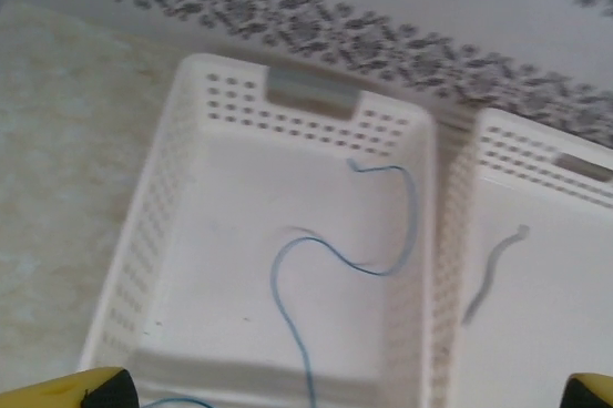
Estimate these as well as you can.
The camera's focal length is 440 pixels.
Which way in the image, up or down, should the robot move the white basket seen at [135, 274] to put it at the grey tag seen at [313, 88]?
up
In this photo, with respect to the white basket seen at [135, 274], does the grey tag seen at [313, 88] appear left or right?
right
